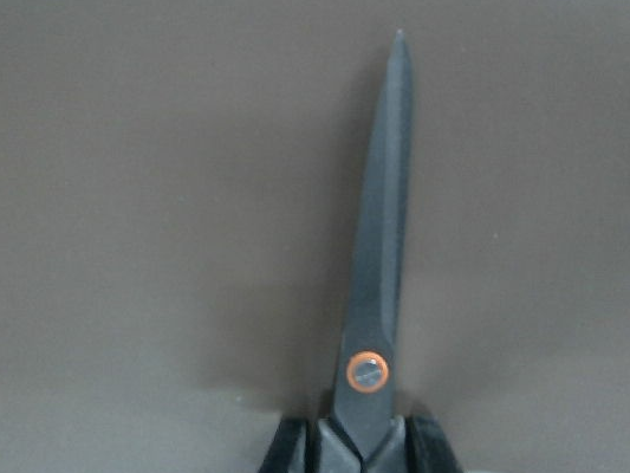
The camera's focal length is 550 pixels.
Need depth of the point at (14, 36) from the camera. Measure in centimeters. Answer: About 13.7 centimeters
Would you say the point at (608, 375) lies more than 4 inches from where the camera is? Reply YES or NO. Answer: YES
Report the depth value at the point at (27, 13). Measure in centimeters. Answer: About 13.7 centimeters
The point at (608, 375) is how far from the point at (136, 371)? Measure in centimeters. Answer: About 14.2 centimeters
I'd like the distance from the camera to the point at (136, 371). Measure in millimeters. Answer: About 157 millimeters
